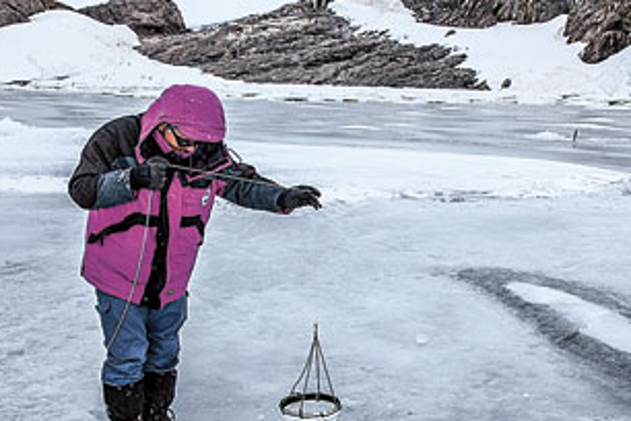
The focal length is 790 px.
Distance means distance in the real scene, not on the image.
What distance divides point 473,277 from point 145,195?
342 cm

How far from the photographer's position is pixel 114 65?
6027cm

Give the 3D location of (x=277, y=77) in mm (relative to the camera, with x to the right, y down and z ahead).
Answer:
(-2464, -8767, 52374)

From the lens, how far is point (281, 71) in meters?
53.1

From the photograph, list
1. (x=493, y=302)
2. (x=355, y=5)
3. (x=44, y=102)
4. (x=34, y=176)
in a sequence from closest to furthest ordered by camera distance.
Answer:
(x=493, y=302), (x=34, y=176), (x=44, y=102), (x=355, y=5)

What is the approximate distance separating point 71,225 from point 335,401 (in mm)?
5165

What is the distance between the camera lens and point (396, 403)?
3.60 m

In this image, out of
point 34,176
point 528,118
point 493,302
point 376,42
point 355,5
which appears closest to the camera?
point 493,302

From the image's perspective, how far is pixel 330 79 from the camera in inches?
1987

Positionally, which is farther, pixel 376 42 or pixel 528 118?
pixel 376 42

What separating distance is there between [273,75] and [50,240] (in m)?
46.8

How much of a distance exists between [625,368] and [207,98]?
8.52ft

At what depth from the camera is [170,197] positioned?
2848 millimetres

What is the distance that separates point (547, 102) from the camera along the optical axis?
3829 centimetres

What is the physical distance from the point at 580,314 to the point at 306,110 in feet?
80.8

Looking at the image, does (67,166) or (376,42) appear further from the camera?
(376,42)

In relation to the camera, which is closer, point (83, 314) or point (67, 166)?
point (83, 314)

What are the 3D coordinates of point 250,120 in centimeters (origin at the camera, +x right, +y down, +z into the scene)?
(-181, -253, 2241)

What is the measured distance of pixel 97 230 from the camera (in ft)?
9.45

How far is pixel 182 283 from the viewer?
304 cm

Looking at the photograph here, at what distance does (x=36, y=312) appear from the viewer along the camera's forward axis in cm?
482

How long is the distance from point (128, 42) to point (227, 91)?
28.2m

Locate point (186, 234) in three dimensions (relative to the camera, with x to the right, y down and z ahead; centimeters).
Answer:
(-47, 9, 294)
